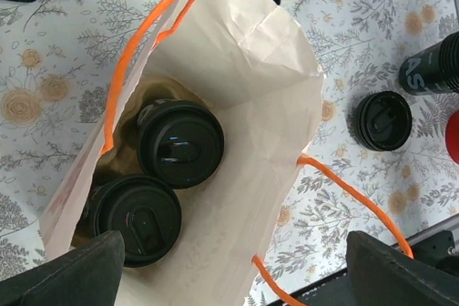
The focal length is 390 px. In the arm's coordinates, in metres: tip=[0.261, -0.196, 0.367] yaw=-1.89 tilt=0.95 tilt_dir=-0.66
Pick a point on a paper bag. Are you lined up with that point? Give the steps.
Paper bag: pixel (236, 53)
Spot straight below the gripper: (134, 205)
Gap right in the picture ≈ 0.064 m
Gap up in the picture ≈ 0.122 m
Picture right, in the arm's axes = (cos(yaw), sin(yaw)) = (cos(-1.89), sin(-1.89)) = (-0.314, -0.949)
Picture up, in the arm's axes = (-sin(yaw), cos(yaw)) = (0.949, -0.314)
Move = gap right × picture right + gap up × picture up = 0.064 × (-0.314, -0.949) + 0.122 × (0.949, -0.314) = (0.096, -0.099) m
New position = tip + move = (0.261, -0.196) + (0.096, -0.099) = (0.357, -0.295) m
Distance to move = √(0.096² + (-0.099)²) = 0.138 m
Lined up (within 0.02 m)? 0.138 ≥ 0.02, so no
